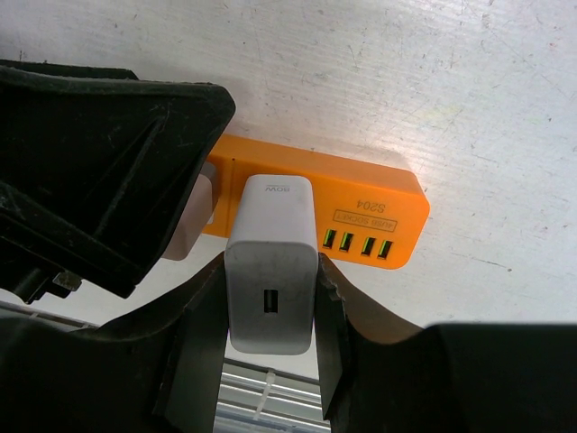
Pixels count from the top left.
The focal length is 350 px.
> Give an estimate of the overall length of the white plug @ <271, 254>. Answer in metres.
0.076 meters
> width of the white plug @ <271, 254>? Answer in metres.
0.032 meters
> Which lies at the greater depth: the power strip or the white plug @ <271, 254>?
the power strip
